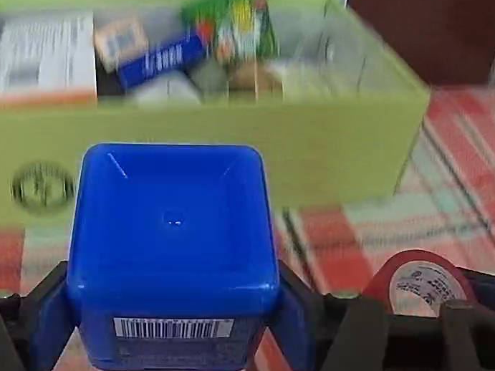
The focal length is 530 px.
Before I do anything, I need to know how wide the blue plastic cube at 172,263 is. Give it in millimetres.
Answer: Close to 52 mm.
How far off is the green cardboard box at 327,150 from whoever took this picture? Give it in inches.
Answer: Around 12.1 in.
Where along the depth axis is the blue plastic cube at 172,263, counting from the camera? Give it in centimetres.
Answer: Its depth is about 12.8 cm.
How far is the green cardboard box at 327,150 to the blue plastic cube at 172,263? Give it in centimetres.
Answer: It comes to 20.4 cm.
